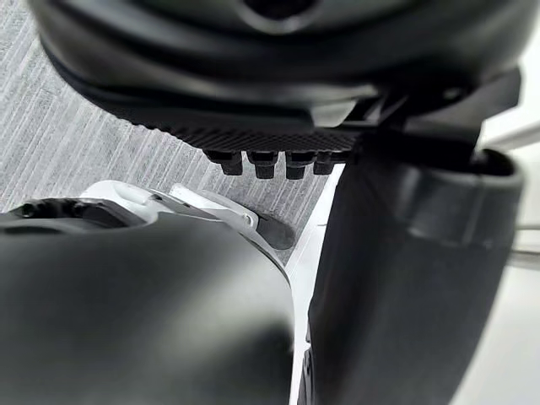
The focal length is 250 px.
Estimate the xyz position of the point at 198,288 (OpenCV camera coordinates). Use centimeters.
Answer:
(-2.5, 2.2, 7.6)

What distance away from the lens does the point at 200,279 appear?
7.9cm

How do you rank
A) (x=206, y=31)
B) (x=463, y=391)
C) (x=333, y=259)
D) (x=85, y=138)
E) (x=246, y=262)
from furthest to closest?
1. (x=85, y=138)
2. (x=463, y=391)
3. (x=246, y=262)
4. (x=333, y=259)
5. (x=206, y=31)

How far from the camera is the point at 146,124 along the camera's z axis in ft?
0.226

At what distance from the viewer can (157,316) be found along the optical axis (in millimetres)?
62

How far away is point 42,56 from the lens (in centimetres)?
59.2

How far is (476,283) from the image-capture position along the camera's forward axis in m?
0.052

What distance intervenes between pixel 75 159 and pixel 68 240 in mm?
694

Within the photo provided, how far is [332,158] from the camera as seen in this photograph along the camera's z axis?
0.343 feet

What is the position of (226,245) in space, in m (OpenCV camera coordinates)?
(-0.022, 0.012, 0.100)

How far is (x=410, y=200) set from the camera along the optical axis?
0.163 feet

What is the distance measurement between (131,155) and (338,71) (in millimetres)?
668

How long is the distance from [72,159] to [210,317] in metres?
0.717

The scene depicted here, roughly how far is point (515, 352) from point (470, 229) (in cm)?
11.5

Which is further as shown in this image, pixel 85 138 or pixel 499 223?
pixel 85 138

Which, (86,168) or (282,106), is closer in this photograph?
(282,106)

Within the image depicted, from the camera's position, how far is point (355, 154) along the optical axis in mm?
63

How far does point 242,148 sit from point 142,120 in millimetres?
34

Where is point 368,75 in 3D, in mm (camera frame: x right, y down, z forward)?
(16, -26, 47)

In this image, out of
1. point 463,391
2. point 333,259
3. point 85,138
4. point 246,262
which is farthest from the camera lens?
point 85,138

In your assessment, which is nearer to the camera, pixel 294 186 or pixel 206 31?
pixel 206 31

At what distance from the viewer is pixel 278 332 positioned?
83 mm

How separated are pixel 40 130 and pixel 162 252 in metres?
0.776
